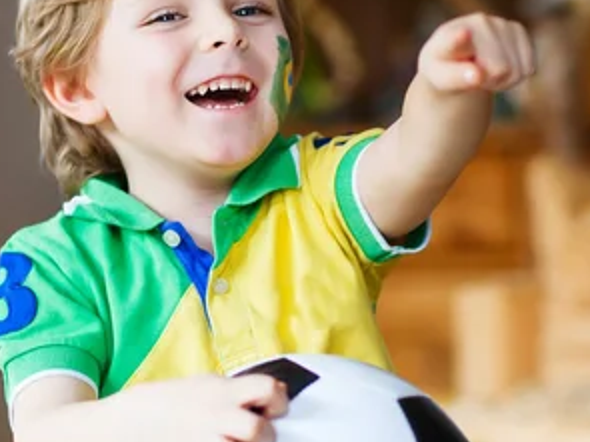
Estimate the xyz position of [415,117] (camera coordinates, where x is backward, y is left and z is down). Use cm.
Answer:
(-119, -8, -7)

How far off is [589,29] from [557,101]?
33 centimetres

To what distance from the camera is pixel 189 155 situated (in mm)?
1234

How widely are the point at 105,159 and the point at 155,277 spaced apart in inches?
5.7

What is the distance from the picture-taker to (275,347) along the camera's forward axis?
1234mm

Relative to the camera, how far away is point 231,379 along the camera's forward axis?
3.50ft

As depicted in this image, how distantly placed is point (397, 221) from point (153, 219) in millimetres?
164

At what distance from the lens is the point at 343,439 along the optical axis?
1060mm

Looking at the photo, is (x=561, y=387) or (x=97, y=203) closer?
(x=97, y=203)

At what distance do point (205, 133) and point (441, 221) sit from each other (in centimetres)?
243

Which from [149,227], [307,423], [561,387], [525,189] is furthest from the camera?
[525,189]

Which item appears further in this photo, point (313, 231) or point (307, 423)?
point (313, 231)

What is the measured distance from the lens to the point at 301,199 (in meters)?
1.29

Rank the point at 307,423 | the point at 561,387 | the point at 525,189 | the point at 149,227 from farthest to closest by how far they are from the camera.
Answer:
the point at 525,189, the point at 561,387, the point at 149,227, the point at 307,423

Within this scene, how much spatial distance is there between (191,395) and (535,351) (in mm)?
1642

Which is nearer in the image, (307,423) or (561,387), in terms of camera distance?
(307,423)

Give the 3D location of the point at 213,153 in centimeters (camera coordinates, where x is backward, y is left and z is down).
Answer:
(-122, 5, -4)

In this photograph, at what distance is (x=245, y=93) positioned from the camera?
124 cm

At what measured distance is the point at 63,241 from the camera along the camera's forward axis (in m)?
1.26

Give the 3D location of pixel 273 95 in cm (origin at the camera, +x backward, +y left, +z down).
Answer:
(-124, 1, -8)

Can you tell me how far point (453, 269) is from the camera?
3649 millimetres

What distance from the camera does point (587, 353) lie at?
2455 millimetres

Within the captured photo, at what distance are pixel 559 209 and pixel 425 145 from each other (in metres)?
1.37
